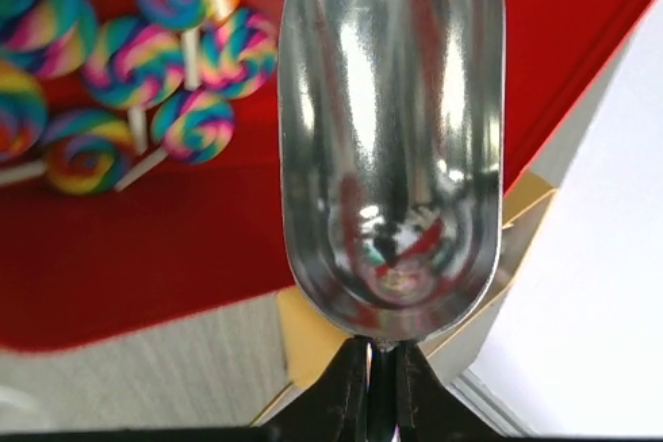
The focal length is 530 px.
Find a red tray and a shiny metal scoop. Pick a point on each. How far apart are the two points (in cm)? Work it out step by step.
Red tray: at (58, 271), depth ≈ 14.0 cm
Shiny metal scoop: at (393, 72), depth ≈ 12.5 cm
Gap across the image ≈ 10.1 cm
Depth gap = 14.0 - 12.5 = 1.5 cm
Straight-line distance = √(gap across the image² + depth gap²) = √(10.1² + 1.5²) = 10.2 cm
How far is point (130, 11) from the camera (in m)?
0.130
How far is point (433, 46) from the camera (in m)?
0.124
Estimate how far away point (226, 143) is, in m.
0.181
